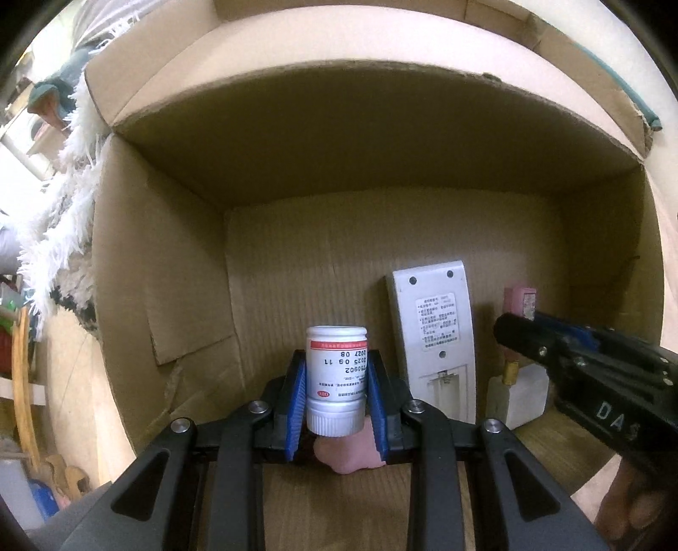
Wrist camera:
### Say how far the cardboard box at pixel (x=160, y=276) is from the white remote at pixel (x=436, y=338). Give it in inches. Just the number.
5.4

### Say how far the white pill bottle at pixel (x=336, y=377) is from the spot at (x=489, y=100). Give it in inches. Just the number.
4.7

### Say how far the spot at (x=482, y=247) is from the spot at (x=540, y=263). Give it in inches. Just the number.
2.4

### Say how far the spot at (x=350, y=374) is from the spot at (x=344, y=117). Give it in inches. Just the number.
3.8

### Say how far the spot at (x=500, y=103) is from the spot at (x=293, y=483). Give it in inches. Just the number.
8.4

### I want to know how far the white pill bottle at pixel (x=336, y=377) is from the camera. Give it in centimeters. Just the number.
9.9

